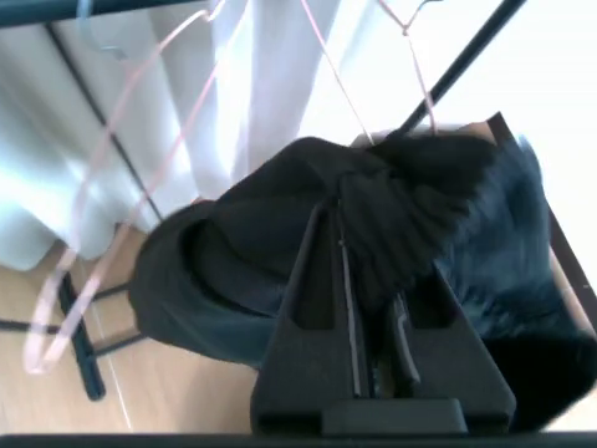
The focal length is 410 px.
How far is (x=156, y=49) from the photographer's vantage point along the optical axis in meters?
0.668

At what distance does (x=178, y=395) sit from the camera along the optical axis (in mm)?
1238

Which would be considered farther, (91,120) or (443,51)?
(443,51)

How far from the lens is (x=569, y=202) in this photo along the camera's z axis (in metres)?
1.495

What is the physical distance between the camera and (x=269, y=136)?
1.117 meters

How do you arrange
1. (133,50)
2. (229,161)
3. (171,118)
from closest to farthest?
(133,50) < (171,118) < (229,161)

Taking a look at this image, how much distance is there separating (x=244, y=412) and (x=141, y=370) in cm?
33.3

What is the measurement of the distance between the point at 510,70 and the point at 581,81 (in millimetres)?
268

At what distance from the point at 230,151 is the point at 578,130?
1.209 m

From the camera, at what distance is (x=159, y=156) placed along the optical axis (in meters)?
0.946

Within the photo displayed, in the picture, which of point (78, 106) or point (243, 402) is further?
point (243, 402)

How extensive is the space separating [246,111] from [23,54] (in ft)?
1.657

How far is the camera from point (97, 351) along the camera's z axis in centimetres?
123.0

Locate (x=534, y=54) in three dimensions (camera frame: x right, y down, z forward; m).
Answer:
(0.729, -0.526, 1.205)

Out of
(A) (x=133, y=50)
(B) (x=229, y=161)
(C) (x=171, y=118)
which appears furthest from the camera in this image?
(B) (x=229, y=161)

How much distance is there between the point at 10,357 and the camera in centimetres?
119.7

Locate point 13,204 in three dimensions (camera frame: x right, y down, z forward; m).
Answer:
(-0.629, -0.043, 0.938)

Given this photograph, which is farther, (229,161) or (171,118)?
(229,161)

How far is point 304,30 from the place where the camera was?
0.722 meters

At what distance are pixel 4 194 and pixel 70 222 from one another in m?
0.241

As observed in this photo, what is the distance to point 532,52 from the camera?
46.86 inches

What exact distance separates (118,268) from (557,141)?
5.253 feet

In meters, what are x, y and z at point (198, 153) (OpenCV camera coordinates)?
(-0.252, -0.179, 1.053)
